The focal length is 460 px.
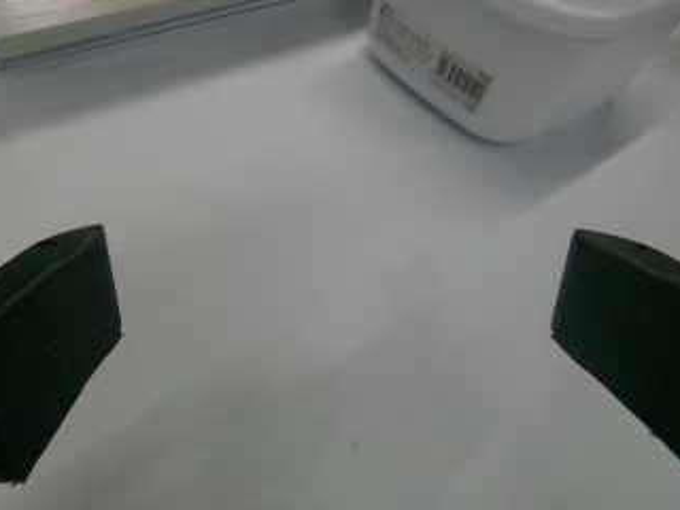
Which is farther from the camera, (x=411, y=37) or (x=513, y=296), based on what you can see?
(x=411, y=37)

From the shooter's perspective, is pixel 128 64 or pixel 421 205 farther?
pixel 128 64

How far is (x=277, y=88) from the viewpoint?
214 mm

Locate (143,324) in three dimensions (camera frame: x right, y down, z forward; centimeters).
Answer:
(-5.9, 2.1, 13.3)

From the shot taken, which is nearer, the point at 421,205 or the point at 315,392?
the point at 315,392

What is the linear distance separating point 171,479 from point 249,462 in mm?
20

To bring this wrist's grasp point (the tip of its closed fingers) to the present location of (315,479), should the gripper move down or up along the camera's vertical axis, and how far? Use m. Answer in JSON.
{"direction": "down", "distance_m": 0.056}

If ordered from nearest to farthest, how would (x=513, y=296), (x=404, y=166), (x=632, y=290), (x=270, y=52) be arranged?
(x=632, y=290) < (x=513, y=296) < (x=404, y=166) < (x=270, y=52)

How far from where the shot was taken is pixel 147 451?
0.373 ft

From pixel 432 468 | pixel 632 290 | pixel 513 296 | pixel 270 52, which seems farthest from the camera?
pixel 270 52

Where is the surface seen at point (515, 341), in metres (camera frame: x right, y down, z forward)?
(0.057, 0.028, 0.154)

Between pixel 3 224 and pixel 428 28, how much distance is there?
17.9 centimetres

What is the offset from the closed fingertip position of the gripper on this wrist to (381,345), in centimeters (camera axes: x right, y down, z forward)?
(1.2, 2.6, 3.2)

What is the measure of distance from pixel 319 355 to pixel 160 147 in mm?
105

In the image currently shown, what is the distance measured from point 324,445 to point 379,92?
0.167 meters

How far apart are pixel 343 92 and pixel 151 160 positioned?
0.318 feet

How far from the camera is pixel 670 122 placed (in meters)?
0.254

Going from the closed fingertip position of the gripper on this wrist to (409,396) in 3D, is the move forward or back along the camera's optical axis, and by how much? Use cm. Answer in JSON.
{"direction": "forward", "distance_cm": 2.4}

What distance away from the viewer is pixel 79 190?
0.158 metres

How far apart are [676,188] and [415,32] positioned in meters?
0.138

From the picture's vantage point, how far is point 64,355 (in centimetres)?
7.2

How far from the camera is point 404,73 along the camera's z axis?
220mm

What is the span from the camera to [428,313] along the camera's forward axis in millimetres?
155

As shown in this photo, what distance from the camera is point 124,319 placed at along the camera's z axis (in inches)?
5.24

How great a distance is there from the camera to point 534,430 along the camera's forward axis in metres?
0.138

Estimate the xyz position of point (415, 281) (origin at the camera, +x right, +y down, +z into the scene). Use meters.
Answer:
(0.026, 0.009, 0.161)

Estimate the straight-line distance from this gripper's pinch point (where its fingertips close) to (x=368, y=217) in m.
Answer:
0.066
